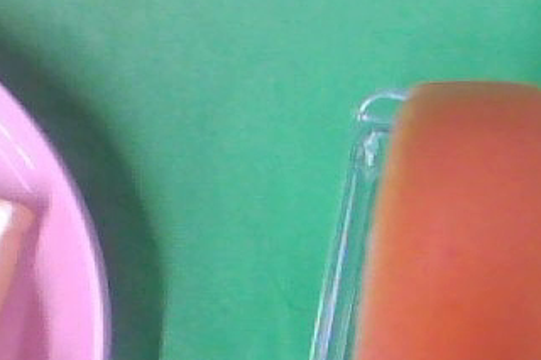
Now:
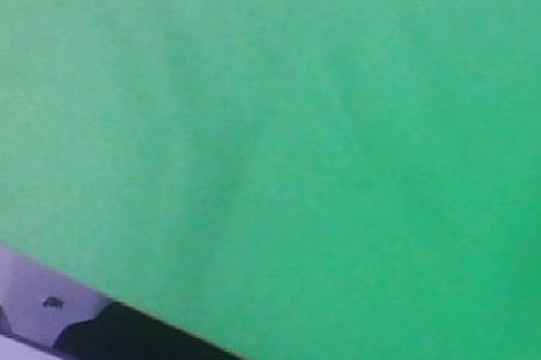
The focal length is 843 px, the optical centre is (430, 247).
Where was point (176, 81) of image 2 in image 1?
out of view
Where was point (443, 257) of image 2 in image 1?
out of view
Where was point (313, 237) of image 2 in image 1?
out of view
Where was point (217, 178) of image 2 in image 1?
out of view
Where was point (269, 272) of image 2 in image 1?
out of view
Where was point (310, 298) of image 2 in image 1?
out of view
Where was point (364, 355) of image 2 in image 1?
out of view
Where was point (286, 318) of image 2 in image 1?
out of view
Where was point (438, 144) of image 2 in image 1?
out of view
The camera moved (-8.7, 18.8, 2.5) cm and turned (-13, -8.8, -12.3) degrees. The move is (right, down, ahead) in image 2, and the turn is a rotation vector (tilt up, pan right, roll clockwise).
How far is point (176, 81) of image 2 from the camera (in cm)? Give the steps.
Match in image 1: out of view, so can't triangulate
Estimated depth ≈ 32.1 cm
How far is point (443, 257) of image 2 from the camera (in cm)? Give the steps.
Match in image 1: out of view, so can't triangulate
Estimated depth ≈ 32.6 cm
